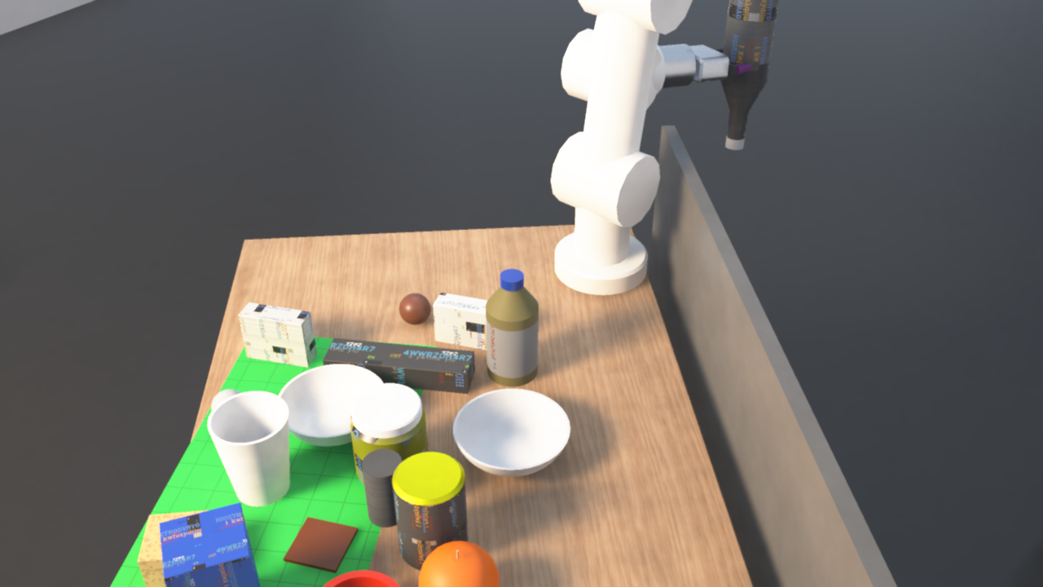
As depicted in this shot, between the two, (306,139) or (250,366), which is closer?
(250,366)

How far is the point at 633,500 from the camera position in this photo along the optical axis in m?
1.116

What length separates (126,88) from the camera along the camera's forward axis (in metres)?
3.882

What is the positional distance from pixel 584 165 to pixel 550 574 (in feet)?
1.905

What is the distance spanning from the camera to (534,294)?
1.444 metres

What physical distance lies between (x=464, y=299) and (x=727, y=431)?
1.264 ft

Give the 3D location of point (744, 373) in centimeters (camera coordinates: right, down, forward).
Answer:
(26.2, 9.4, 115.5)

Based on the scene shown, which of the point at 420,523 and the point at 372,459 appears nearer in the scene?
the point at 420,523

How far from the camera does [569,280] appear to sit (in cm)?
144.6

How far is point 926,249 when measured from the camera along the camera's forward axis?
2929 mm

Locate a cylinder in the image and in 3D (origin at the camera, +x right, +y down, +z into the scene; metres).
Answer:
(380, 486), at (-0.150, 0.205, 1.047)

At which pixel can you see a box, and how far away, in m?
(460, 320), 1.321 m

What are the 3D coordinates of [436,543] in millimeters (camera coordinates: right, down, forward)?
(-87, 256, 1005)

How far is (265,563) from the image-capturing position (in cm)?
104.4

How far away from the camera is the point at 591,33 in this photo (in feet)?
4.913

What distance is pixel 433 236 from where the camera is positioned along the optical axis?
62.05 inches

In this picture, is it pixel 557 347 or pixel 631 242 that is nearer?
pixel 557 347

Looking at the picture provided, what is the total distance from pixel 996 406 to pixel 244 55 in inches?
125.78

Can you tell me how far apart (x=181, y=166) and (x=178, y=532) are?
104.30 inches
